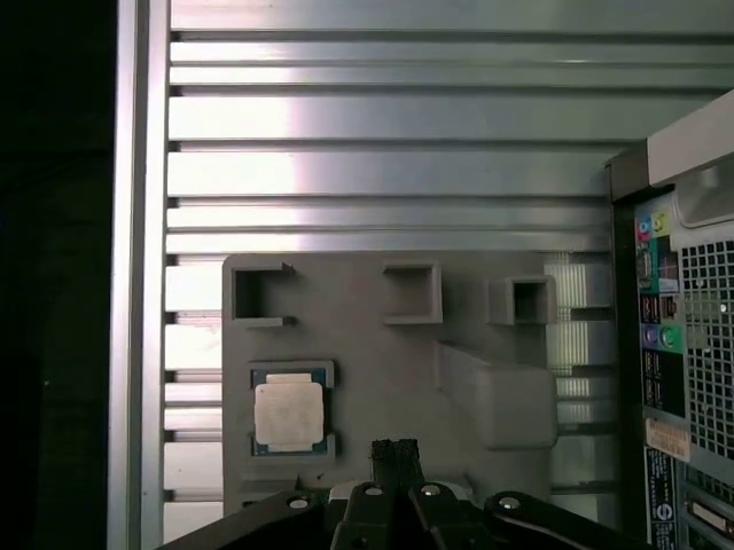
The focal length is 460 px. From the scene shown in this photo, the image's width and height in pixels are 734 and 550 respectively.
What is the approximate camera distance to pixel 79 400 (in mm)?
1105

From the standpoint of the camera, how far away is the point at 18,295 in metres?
1.11

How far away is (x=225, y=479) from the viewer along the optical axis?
11.56 inches

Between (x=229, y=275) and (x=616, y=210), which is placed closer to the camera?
(x=229, y=275)

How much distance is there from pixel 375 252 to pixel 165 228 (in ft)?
0.47

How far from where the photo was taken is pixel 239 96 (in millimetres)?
315

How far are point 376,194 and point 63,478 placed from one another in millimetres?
1207

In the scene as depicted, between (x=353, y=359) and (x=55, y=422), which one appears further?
(x=55, y=422)

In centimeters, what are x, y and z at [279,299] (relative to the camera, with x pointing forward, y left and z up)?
(30.2, 5.7, -1.2)

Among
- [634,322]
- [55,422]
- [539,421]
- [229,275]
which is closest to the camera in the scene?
[539,421]

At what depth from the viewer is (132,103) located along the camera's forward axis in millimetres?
311

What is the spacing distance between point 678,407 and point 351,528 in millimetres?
250

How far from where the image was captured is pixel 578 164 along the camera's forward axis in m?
0.32

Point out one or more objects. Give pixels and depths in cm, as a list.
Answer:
- grey fixture (377, 377): 30.0 cm
- cpu (289, 414): 28.2 cm

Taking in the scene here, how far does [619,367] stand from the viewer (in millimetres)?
293

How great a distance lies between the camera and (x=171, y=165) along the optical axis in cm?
31.0

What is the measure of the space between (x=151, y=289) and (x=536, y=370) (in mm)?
251

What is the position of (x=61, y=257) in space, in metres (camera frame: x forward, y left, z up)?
(1.119, 0.757, 0.060)
